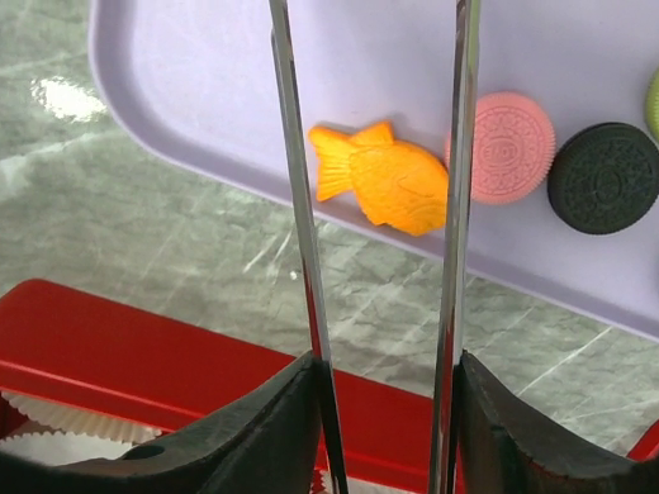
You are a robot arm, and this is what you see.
Sideways move to line up with the purple tray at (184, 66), please. Roughly is fine.
Left: 8 centimeters.
The orange fish-shaped cookie: nearer than 4 centimeters to the end effector's fingertips? (yes/no)
No.
Given the gripper's current pointing direction, how far ahead of the fingertips is the purple tray? Roughly is fine.
10 centimeters.
